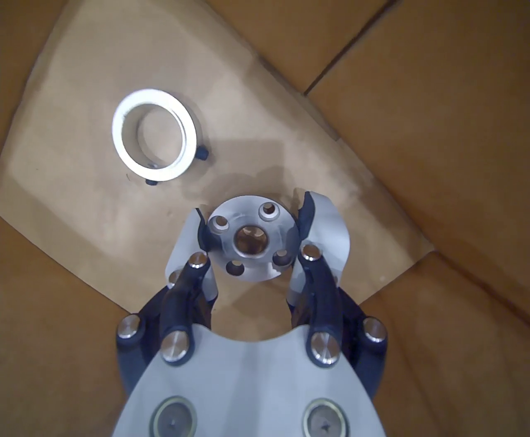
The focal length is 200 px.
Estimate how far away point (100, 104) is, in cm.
11.5
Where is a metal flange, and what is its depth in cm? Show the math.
Location: (253, 239)
Edge pixels: (252, 195), (255, 281)
Size in the image = sqrt((255 - 252)**2 + (281 - 195)**2) = 86 px
True size ~ 5.1 cm
Distance from the camera = focal length * true size / size in the image = 200 * 5.1 / 86 = 11.9 cm
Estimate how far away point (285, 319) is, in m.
0.163
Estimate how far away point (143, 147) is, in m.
0.121
